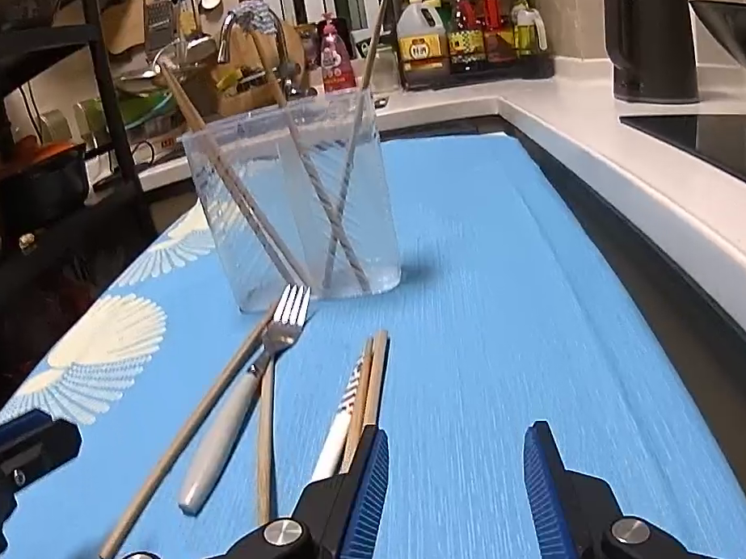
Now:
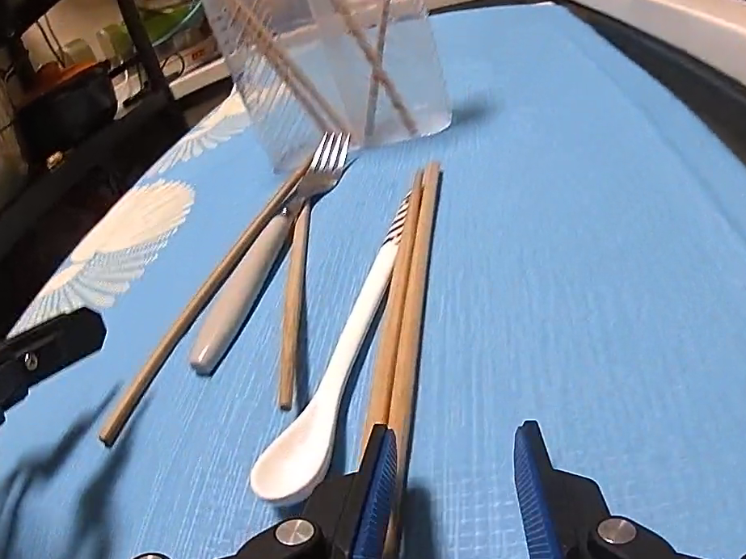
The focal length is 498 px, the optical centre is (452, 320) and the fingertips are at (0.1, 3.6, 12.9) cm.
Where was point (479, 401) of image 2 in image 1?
[413, 558]
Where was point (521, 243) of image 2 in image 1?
[452, 421]
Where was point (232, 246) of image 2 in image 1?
[207, 393]
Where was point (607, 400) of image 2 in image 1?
out of view
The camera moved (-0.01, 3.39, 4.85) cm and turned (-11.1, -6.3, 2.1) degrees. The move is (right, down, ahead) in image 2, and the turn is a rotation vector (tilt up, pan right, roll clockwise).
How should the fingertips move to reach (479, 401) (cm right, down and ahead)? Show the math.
Same point in image 1: (413, 558)
Lens distortion: too large to triangulate
Depth by eye ≈ 15.0 cm
Right of the camera = (x - centre x) · depth / focal length = (479 - 452) · 15.0 / 498 = 0.8 cm
Down from the camera = (y - centre y) · depth / focal length = (401 - 320) · 15.0 / 498 = 2.4 cm
From the fingertips = (right, down, depth) - fingertips = (0.8, 2.4, 15.0) - (0.1, 3.6, 12.9) = (0.7, -1.2, 2.1) cm
Between the fingers? no
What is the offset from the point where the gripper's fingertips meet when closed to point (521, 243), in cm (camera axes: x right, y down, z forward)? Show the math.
Same point in image 1: (452, 421)
Lens distortion: small
Without the rotation = (452, 421) rotated by (11.1, 6.3, -2.1) degrees = (508, 322)
Parallax in y = 322 - 243 = 79 px
Pixels from centre = 322 - 320 = 2 px
Depth = (focal length · move down - pixels from centre · move ahead) / parallax = (498 · 3.39 - 2 · 4.85) / 79 = (1688.22 - 9.7) / 79 = 1678.52 / 79 = 21.2 cm
Right of the camera = (x - centre x) · depth / focal length = (521 - 452) · 21.2 / 498 = 2.9 cm
Down from the camera = (y - centre y) · depth / focal length = (243 - 320) · 21.2 / 498 = -3.3 cm
From the fingertips = (right, down, depth) - fingertips = (2.9, -3.3, 21.2) - (0.1, 3.6, 12.9) = (2.8, -6.9, 8.3) cm
Between the fingers? no
